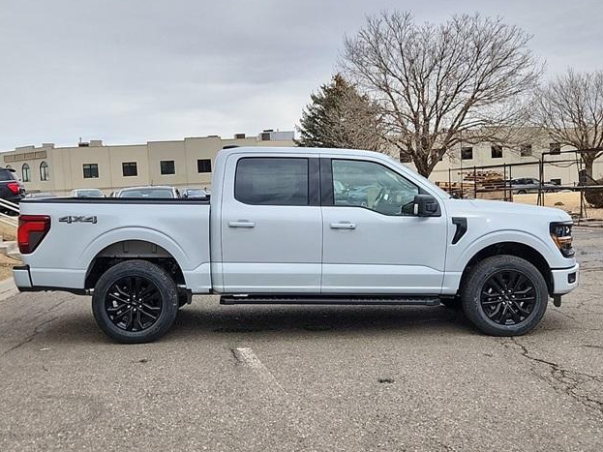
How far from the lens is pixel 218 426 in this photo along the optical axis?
374 cm

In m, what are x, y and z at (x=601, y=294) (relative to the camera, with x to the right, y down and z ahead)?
(4.29, 0.98, 7.87)

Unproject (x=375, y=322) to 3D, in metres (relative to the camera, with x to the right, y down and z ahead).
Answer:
(0.86, 1.14, 6.45)

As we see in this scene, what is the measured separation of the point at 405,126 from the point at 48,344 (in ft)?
80.3

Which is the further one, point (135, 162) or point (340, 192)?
point (135, 162)

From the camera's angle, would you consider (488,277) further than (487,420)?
Yes

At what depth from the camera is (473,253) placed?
5680 mm

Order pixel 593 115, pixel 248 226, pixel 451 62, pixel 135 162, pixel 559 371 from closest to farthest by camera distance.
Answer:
pixel 559 371 < pixel 248 226 < pixel 451 62 < pixel 593 115 < pixel 135 162

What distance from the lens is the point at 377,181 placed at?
579 cm

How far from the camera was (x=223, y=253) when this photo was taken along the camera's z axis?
563 cm

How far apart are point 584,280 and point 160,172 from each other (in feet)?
177

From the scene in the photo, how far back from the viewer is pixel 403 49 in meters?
27.9

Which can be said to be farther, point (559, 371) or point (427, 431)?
point (559, 371)

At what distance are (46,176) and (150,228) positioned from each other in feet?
194

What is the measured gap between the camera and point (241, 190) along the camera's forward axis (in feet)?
18.8

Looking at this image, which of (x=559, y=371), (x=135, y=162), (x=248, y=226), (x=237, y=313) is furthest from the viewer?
(x=135, y=162)

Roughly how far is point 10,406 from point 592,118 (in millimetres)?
39043

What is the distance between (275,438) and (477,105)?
2662 cm

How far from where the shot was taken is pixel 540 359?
5.06 meters

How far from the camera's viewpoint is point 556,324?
247 inches

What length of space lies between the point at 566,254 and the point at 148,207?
4.40m

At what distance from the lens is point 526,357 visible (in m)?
5.11

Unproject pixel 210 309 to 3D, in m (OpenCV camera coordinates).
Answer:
(-1.21, 1.11, 7.31)
